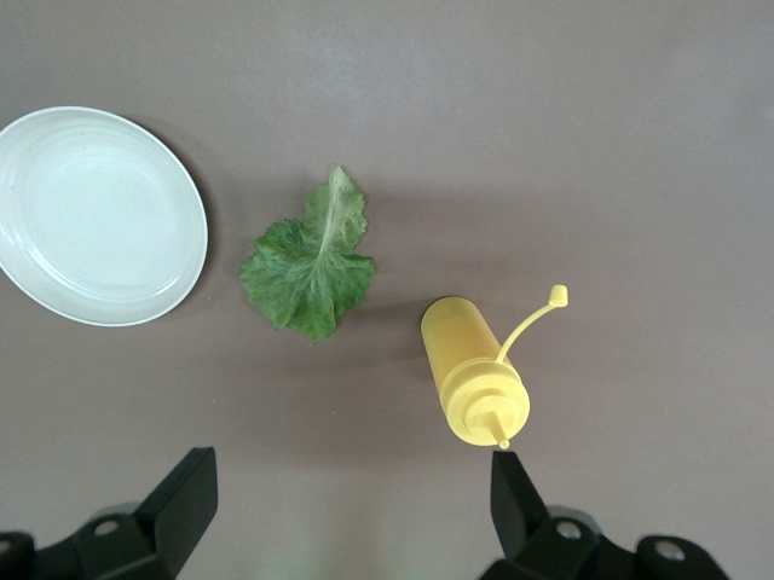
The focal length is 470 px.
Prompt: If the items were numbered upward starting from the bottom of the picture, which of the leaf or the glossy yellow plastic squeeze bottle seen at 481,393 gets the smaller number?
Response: the glossy yellow plastic squeeze bottle

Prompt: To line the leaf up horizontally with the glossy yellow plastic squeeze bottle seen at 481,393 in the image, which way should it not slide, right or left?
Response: left

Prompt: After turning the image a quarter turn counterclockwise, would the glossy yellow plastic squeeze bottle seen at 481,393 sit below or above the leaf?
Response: above

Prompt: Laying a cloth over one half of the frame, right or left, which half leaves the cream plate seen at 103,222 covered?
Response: left

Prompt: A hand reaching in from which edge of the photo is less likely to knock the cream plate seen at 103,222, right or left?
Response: right

